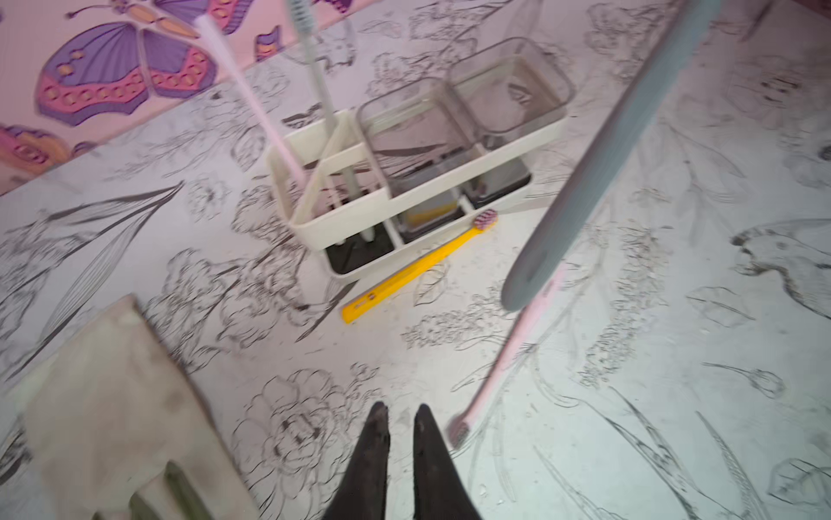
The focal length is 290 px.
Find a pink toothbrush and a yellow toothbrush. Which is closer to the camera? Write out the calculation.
Pink toothbrush: pixel (463, 423), depth ~ 24.1 cm
Yellow toothbrush: pixel (385, 289), depth ~ 28.0 cm
Depths: 24.1 < 28.0
Closer: pink toothbrush
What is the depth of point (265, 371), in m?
0.271
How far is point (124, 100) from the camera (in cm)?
40.4
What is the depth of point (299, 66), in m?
0.416
